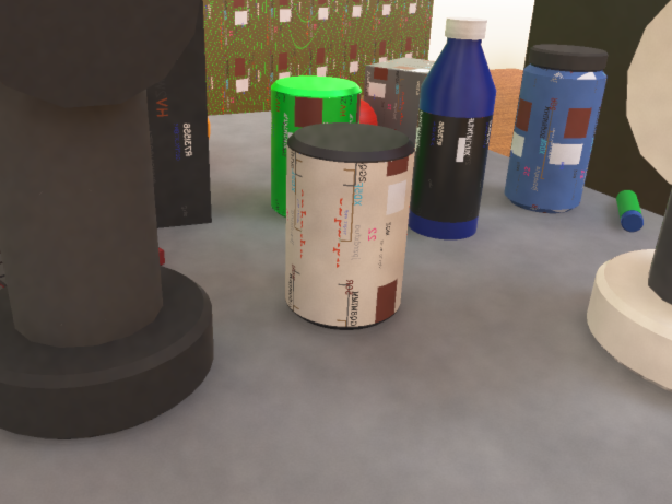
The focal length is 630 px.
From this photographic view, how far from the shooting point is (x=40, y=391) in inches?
10.64

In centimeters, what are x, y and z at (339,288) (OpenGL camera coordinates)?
(0.2, -2.1, -36.5)

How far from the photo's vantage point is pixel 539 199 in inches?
22.38

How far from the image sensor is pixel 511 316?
0.405m

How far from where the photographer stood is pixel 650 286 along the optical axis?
0.371 metres

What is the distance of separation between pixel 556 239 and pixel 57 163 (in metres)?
0.398

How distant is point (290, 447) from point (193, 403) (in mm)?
57

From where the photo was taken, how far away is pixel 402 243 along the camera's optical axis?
0.375m

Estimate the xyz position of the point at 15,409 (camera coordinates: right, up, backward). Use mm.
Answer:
(-140, -69, -276)

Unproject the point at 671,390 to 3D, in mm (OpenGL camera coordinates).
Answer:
(177, -73, -337)

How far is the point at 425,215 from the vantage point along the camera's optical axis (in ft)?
1.675

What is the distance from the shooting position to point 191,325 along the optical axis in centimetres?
31.3

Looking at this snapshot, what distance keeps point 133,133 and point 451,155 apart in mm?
275

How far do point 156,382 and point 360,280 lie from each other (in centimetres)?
12.8

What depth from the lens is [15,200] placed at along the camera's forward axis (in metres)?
0.263

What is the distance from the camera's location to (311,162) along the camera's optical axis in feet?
1.116
